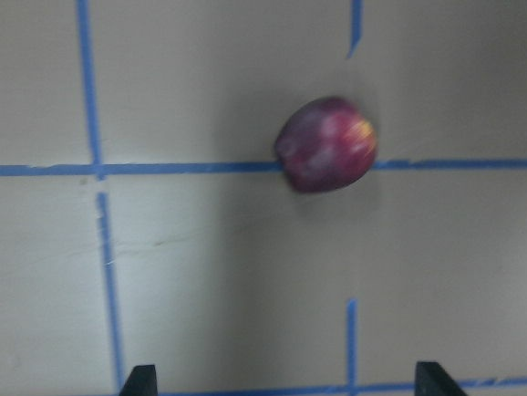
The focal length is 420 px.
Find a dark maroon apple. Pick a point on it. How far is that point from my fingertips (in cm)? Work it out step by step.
Where the fingertips would meet: pixel (283, 372), depth ~ 16.0 cm
Dark maroon apple: pixel (325, 146), depth ~ 37.2 cm
Ahead = object depth - fingertip depth = 37.2 - 16.0 = 21.2 cm
Right of the fingertips ~ 5.4 cm
Down from the fingertips ~ -12.3 cm
Straight-line distance = sqrt(ahead**2 + right**2 + down**2) = sqrt(21.2**2 + 5.4**2 + (-12.3)**2) = 25.1 cm
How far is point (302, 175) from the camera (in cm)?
39.1
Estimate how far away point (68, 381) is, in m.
0.471
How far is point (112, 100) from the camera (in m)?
0.411
